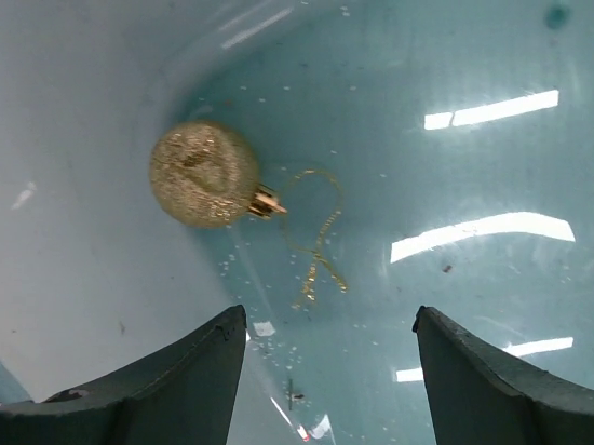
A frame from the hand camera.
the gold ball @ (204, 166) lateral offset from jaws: left 4.2 cm
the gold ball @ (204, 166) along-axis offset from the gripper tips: 3.4 cm
